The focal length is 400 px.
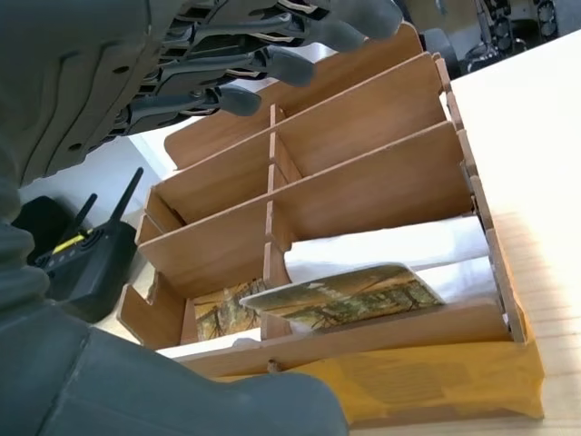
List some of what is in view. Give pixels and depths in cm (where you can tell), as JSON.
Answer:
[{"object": "patterned card", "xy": [345, 294]}, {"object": "box", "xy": [373, 182], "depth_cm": 19.9}]

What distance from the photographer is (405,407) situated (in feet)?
0.568

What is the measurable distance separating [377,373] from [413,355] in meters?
0.020

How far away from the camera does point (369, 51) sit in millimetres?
225

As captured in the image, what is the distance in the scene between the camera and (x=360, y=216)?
0.212 meters

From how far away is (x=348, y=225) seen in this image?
0.710ft

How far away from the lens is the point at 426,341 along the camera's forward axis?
0.149 metres

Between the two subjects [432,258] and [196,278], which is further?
[196,278]

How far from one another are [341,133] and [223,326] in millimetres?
137

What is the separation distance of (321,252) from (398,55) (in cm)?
12.1

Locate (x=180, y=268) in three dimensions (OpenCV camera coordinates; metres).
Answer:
(-0.070, 0.032, 0.252)

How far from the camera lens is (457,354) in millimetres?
147

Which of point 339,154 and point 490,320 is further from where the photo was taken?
point 339,154

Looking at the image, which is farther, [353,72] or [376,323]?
[353,72]

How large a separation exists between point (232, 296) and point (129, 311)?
0.061 meters

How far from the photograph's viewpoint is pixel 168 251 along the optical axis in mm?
245

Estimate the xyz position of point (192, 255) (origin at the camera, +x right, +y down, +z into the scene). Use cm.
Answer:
(-6.1, 2.3, 24.5)

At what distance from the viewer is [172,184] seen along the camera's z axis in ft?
0.888
